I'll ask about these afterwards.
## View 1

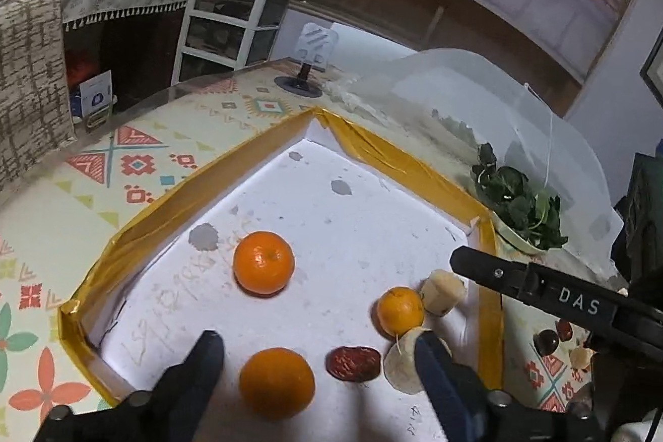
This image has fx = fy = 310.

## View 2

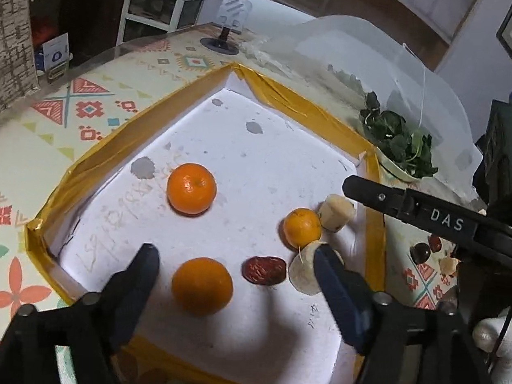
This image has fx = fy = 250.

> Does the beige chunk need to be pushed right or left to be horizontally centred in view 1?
left
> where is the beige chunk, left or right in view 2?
right
